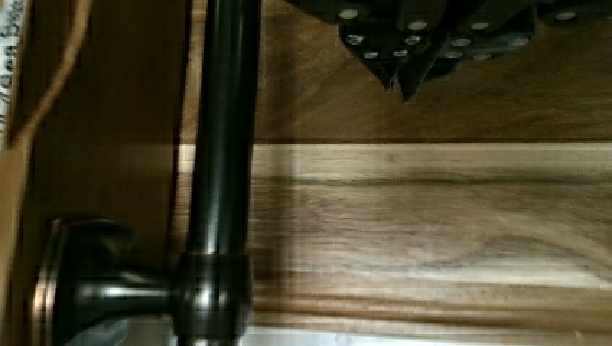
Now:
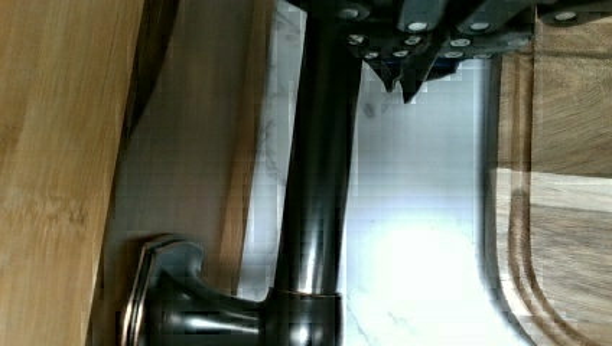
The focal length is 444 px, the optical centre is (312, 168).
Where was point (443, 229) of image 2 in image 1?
hidden
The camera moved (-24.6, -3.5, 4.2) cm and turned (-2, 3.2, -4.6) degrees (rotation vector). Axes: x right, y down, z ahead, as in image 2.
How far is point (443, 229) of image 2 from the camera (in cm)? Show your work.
Match in image 1: hidden, so can't triangulate
Estimated depth ≈ 20.6 cm
